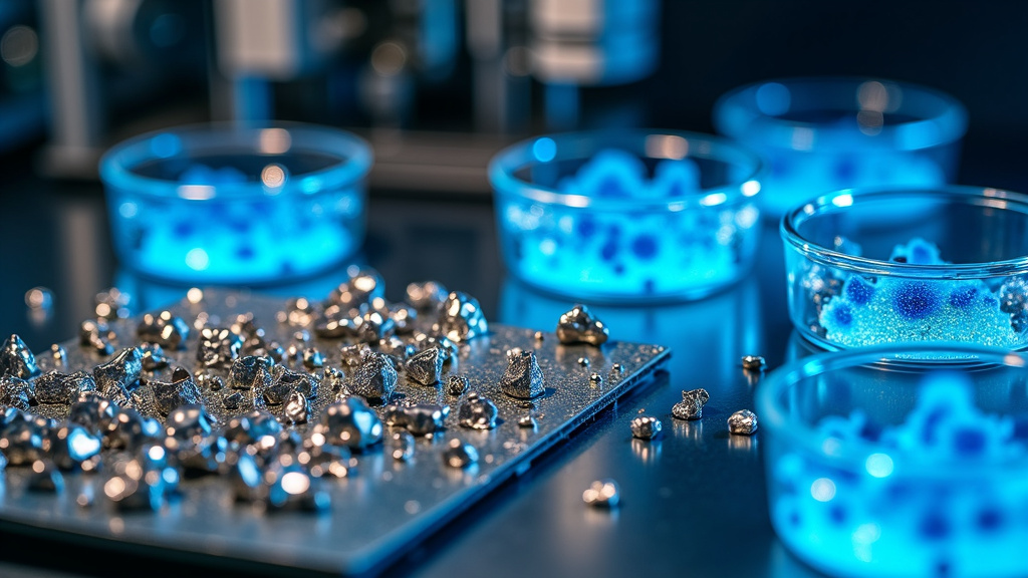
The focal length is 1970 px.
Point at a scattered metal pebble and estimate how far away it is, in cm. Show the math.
Position in the image: (418, 417)
Edge pixels: (386, 416), (446, 416)
Apparent size = 446 - 386 = 60 px
Physical size ≈ 1.2 cm
Depth = focal length · physical size / apparent size = 1970 · 1.2 / 60 = 39.4 cm
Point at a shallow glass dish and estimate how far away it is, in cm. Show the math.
Position in the image: (627, 214)
Edge pixels: (496, 210), (757, 216)
Apparent size = √((757 - 496)² + (216 - 210)²) = 261 px
Physical size ≈ 6.3 cm
Depth = focal length · physical size / apparent size = 1970 · 6.3 / 261 = 47.6 cm
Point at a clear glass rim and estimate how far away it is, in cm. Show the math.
Position in the image: (634, 141)
Edge pixels: (488, 169), (762, 169)
Apparent size = 762 - 488 = 274 px
Physical size ≈ 7.0 cm
Depth = focal length · physical size / apparent size = 1970 · 7.0 / 274 = 50.3 cm
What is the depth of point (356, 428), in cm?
38.1
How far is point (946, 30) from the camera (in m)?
0.579
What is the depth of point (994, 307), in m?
0.417
